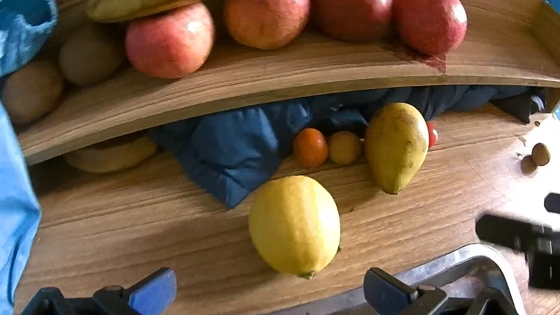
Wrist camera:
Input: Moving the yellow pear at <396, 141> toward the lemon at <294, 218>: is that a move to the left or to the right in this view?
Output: Left.
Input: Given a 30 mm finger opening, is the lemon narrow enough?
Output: No.
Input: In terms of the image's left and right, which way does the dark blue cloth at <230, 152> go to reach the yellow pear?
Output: Right.
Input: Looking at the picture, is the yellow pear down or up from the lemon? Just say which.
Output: Up.
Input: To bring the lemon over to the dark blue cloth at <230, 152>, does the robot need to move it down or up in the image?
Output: Up.
